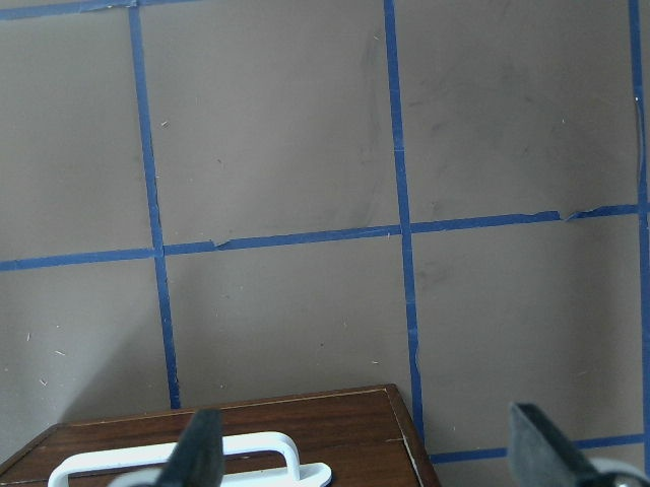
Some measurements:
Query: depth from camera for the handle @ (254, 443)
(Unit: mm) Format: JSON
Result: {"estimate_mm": 319}
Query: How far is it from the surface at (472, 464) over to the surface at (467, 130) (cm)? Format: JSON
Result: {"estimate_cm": 33.8}
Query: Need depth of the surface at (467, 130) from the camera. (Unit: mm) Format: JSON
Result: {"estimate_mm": 457}
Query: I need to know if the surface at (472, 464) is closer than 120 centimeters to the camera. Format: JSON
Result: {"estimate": true}
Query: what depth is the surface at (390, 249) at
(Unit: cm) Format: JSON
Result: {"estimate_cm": 46.5}
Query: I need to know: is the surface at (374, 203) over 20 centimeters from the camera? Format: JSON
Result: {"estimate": true}
